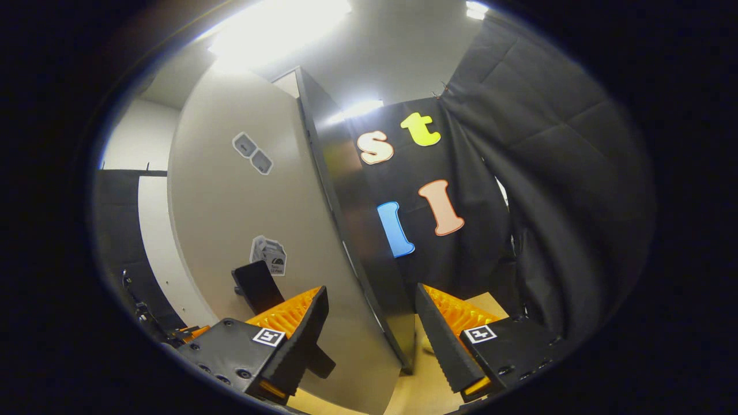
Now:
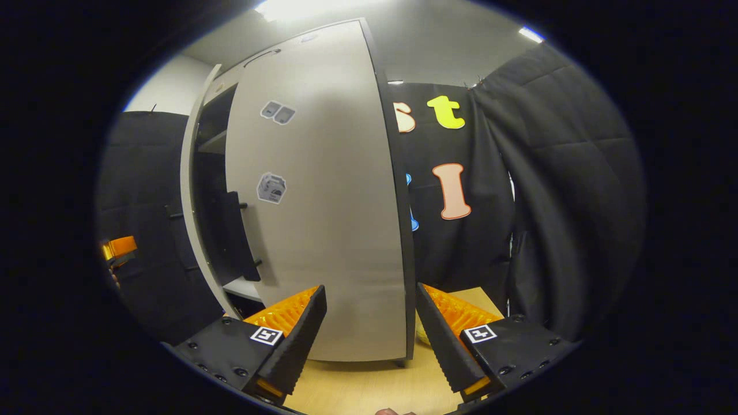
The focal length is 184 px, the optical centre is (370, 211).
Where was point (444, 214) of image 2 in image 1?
[438, 231]
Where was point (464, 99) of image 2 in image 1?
[436, 110]
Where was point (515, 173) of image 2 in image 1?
[500, 175]
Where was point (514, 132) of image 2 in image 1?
[489, 134]
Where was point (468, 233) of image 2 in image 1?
[466, 244]
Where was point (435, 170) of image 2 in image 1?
[420, 192]
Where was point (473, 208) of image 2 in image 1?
[466, 219]
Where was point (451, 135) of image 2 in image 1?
[429, 152]
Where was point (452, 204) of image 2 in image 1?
[444, 220]
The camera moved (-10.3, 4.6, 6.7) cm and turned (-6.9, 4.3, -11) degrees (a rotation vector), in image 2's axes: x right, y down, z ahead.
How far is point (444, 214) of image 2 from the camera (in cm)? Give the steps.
Same point in image 1: (438, 231)
Lens distortion: small
With the camera's turn undone = (438, 231) rotated by (6.9, -4.3, 11) degrees = (419, 220)
Disparity in x = 419 - 444 = -25 px
Pixels from centre = 419 - 370 = 49 px
Depth = (focal length × move right - pixels from centre × move ahead) / disparity = (184 × (-10.3) - 49 × 6.7) / (-25) = (-1895.2 - 328.3) / (-25) = -2223.5 / (-25) = 88.9 cm
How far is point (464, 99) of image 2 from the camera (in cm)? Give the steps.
Same point in image 1: (436, 110)
Lens distortion: too large to triangulate
Depth by eye ≈ 87.6 cm
